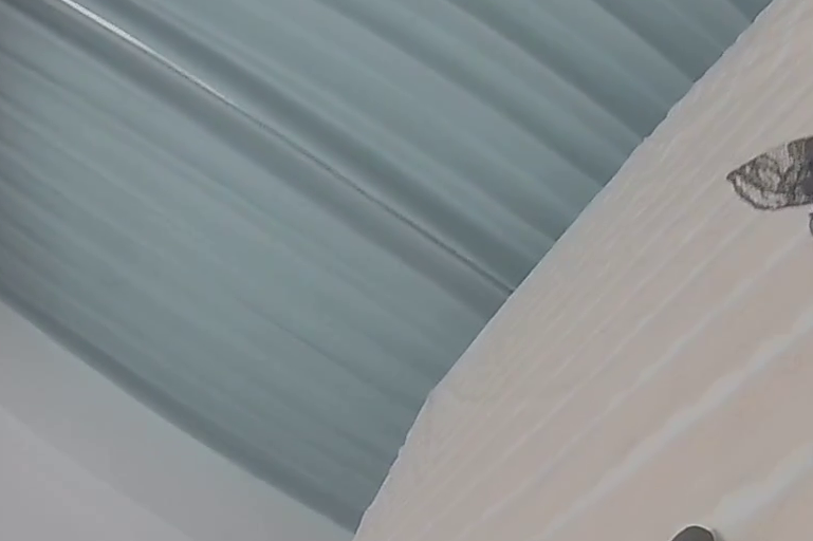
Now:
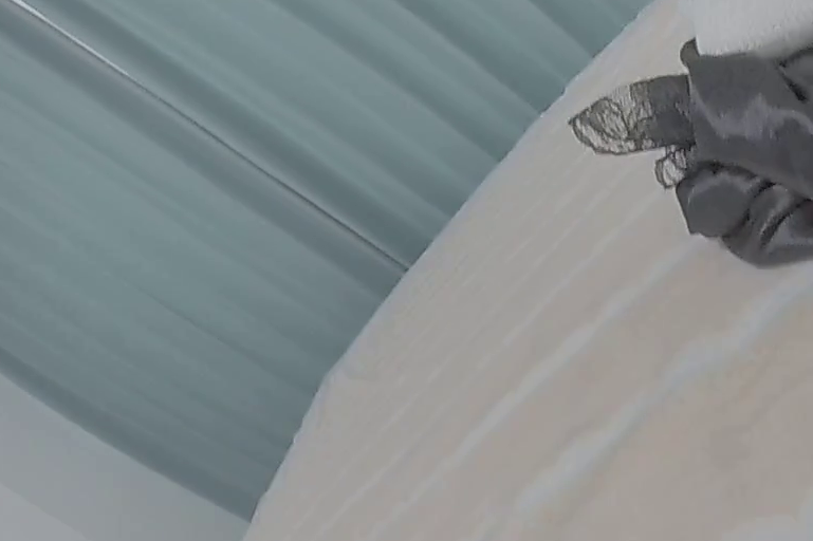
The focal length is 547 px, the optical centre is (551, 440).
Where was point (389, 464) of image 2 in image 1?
[516, 492]
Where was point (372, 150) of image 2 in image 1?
[475, 173]
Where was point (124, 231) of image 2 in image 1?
[233, 251]
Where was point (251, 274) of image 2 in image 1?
[356, 293]
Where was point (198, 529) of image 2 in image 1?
[297, 534]
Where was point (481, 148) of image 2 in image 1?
[581, 171]
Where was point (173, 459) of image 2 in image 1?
[276, 467]
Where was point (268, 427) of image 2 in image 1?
[369, 440]
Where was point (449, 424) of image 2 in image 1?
[585, 458]
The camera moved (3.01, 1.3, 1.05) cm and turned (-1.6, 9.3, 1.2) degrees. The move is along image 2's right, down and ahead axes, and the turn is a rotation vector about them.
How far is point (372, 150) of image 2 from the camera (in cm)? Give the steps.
Same point in image 1: (475, 173)
Lens distortion: too large to triangulate
Depth ≈ 132.2 cm
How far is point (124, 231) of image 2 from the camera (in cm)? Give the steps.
Same point in image 1: (233, 251)
Lens distortion: too large to triangulate
Depth ≈ 142.8 cm
